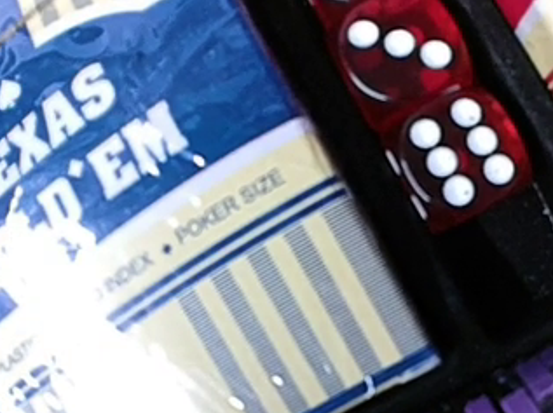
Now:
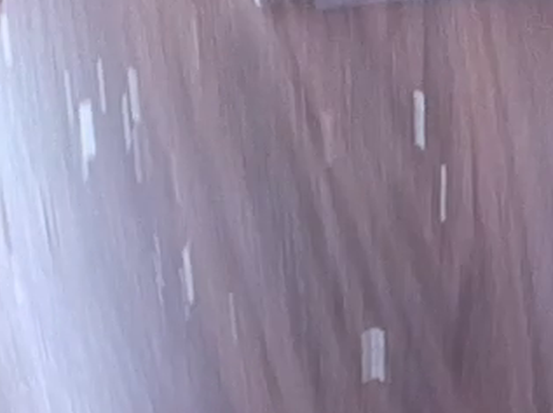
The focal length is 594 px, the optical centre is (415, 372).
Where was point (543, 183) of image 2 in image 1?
out of view
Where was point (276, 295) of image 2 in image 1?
out of view
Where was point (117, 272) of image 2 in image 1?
out of view
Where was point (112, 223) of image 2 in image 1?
out of view
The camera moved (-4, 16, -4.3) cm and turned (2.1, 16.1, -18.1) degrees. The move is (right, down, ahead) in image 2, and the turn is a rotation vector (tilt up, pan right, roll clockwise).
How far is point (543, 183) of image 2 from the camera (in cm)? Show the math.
Match in image 1: out of view, so can't triangulate
Depth ≈ 16.6 cm
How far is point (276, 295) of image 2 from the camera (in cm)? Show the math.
Match in image 1: out of view, so can't triangulate
Depth ≈ 15.5 cm
